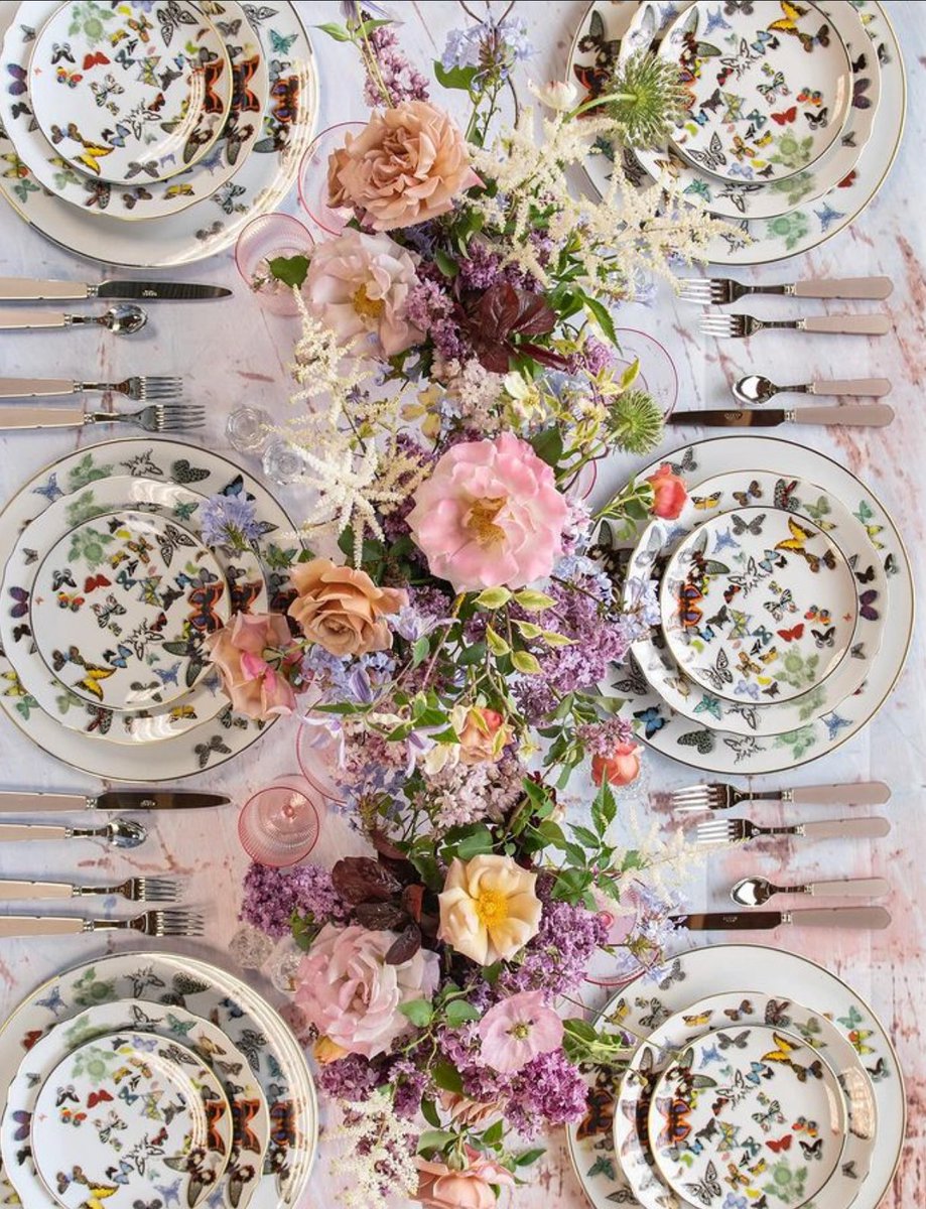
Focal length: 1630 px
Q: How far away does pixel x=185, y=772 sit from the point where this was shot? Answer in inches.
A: Roughly 62.8in
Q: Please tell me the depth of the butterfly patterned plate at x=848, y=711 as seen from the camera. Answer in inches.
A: Roughly 64.8in
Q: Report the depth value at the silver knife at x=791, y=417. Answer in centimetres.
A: Roughly 165.1cm
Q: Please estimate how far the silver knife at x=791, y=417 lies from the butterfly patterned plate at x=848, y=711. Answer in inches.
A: Roughly 12.0in
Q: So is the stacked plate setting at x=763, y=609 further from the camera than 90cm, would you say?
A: Yes
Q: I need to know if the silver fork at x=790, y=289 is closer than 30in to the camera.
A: No
